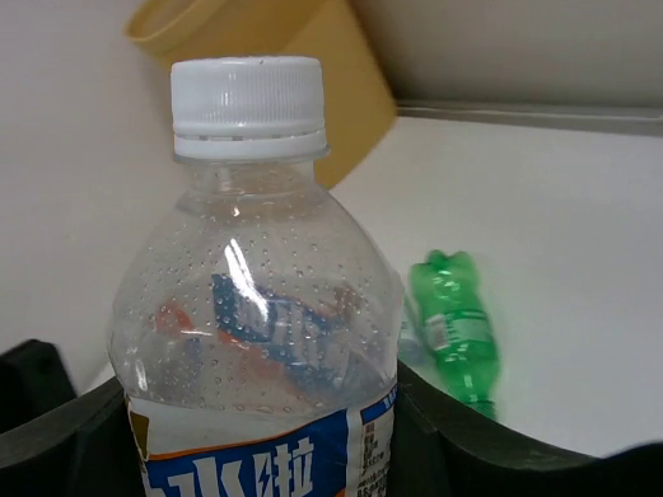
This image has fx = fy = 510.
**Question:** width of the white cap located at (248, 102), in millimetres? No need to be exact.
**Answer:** 19

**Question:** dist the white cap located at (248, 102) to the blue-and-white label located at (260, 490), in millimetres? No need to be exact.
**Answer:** 70

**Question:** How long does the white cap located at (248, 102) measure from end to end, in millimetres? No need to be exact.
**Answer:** 30

